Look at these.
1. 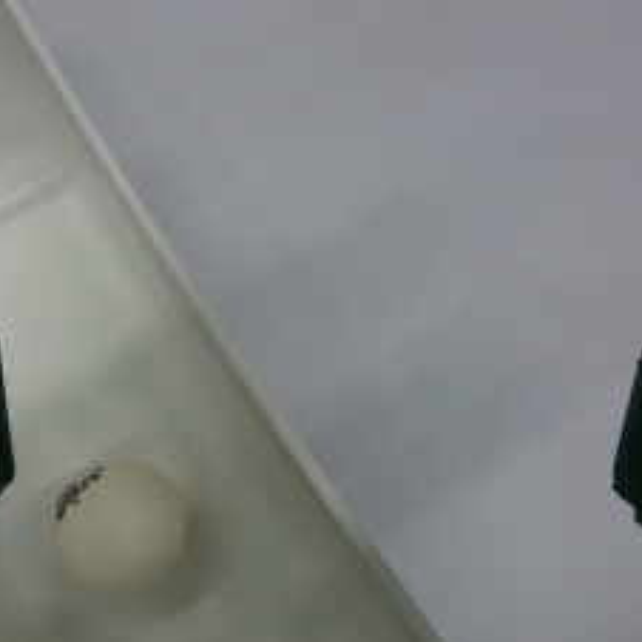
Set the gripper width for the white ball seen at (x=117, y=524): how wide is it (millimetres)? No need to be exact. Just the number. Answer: 39
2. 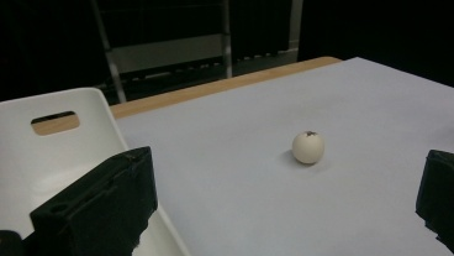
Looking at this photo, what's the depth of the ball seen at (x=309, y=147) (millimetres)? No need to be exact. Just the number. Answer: 318
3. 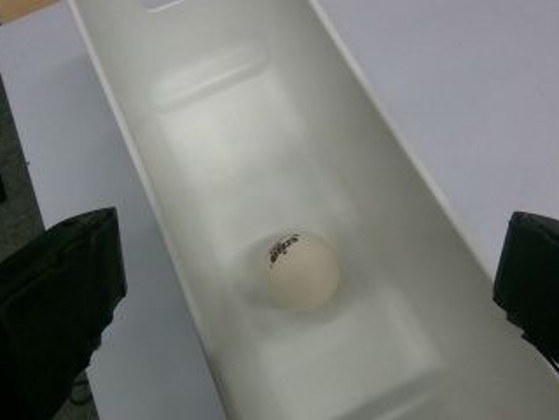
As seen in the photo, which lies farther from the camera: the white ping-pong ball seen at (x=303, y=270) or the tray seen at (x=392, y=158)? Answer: white ping-pong ball
